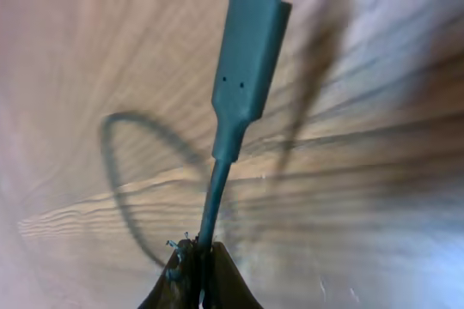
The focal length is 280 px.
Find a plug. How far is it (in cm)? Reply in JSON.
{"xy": [257, 18], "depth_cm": 6.8}
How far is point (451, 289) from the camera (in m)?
0.087
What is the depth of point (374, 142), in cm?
8.8
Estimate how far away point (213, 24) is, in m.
0.114
